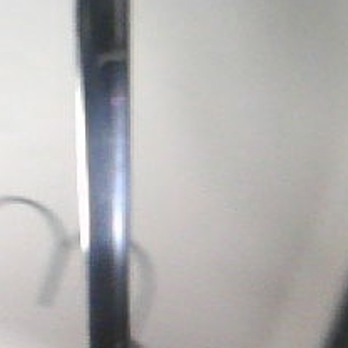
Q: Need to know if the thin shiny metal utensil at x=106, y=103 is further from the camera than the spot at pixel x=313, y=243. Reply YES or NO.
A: NO.
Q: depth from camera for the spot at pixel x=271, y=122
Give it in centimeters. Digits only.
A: 19.8
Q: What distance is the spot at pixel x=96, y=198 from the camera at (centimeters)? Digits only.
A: 11.4
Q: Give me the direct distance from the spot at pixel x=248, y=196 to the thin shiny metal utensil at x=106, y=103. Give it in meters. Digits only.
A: 0.097
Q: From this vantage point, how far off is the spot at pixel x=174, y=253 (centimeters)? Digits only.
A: 19.8
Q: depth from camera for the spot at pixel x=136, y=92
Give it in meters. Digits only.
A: 0.195
